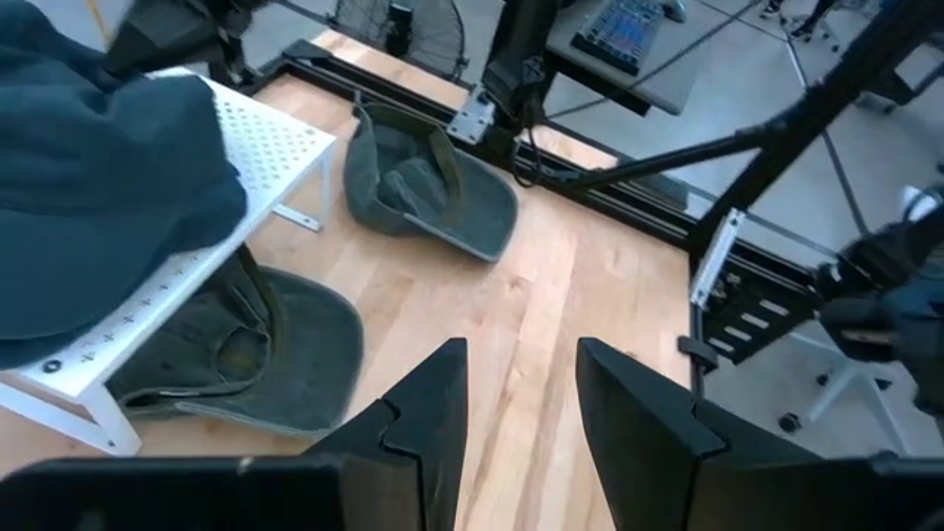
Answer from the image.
the fabric at (221, 370) distance along gripper axis (centimetres): 28.5
TCP aim correction toward the fabric at (221, 370) (centimetres; count right and up as positive): [-24.6, -18.2]
